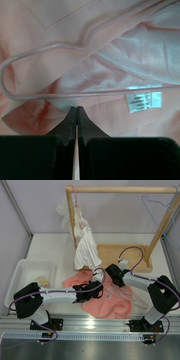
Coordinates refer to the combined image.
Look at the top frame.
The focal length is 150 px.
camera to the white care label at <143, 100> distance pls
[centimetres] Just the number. 18.2
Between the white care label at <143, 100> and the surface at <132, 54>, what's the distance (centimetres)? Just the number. 5.8
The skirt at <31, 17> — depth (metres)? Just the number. 0.143
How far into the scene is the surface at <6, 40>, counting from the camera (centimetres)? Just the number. 15.3
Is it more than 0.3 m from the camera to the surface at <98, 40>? no
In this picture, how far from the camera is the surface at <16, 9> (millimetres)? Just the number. 144
